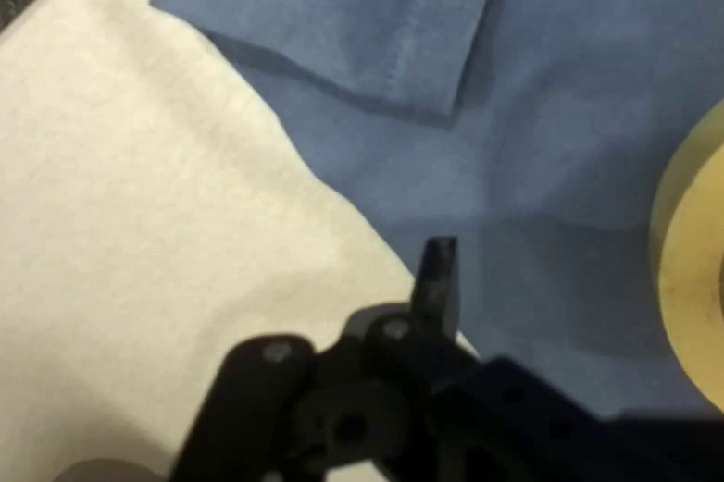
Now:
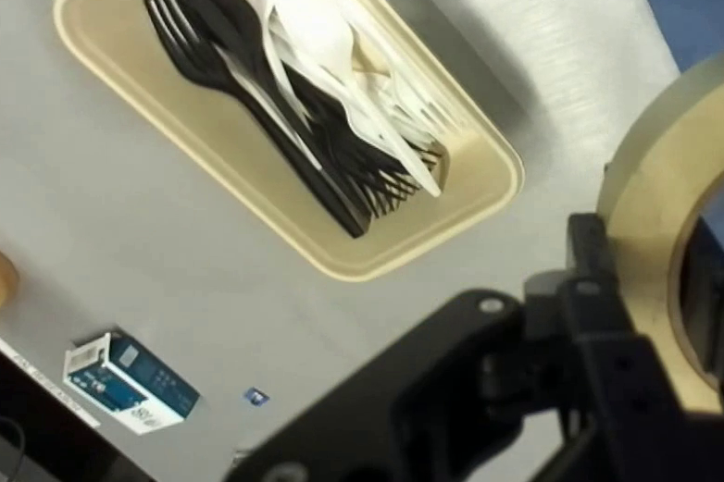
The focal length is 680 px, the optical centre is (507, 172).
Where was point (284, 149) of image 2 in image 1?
out of view
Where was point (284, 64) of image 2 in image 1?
out of view
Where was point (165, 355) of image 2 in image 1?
out of view
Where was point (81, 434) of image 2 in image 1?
out of view
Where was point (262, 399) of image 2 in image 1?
out of view
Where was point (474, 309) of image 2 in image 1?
on the gripper
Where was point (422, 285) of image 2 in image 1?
out of view
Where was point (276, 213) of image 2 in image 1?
out of view
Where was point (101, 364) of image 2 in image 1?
out of view
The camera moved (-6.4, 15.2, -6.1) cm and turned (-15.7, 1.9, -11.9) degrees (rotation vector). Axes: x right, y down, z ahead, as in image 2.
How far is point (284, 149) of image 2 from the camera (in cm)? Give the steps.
In image 1: out of view, so can't triangulate
Depth by eye ~ 39.5 cm
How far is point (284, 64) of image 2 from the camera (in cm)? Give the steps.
In image 1: out of view, so can't triangulate
Depth by eye ~ 36.9 cm
